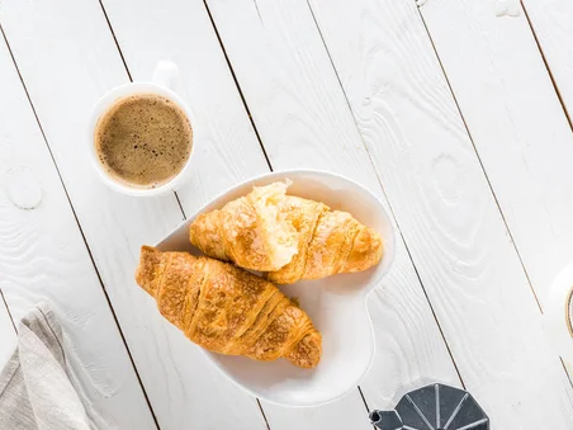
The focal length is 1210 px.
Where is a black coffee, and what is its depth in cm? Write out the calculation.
Location: (143, 140)
Endpoints: (94, 146), (190, 135)
Apparent span = sqrt((190 - 94)**2 + (146 - 135)**2) = 97 px
Real span ~ 7.4 cm
Distance from the camera = focal length * real span / apparent span = 1210 * 7.4 / 97 = 92.3 cm
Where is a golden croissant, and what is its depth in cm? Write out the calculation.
Location: (285, 237)
Endpoints: (192, 225), (382, 250)
Apparent span = sqrt((382 - 192)**2 + (250 - 225)**2) = 192 px
Real span ~ 13.9 cm
Distance from the camera = focal length * real span / apparent span = 1210 * 13.9 / 192 = 87.6 cm
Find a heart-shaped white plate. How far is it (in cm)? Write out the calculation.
Location: (315, 298)
Endpoints: (307, 405), (322, 171)
Apparent span = sqrt((322 - 307)**2 + (405 - 171)**2) = 234 px
Real span ~ 17.8 cm
Distance from the camera = focal length * real span / apparent span = 1210 * 17.8 / 234 = 92.0 cm
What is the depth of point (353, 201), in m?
0.913
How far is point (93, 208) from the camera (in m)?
0.979
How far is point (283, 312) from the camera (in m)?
0.897
